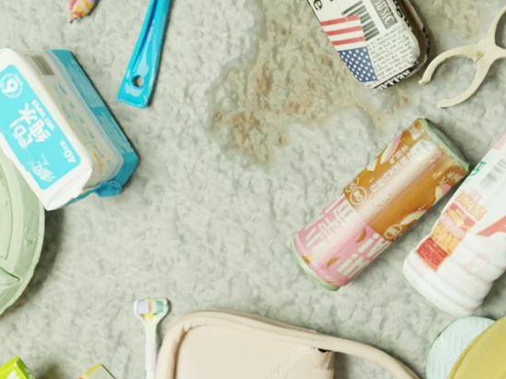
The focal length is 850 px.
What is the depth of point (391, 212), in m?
0.633
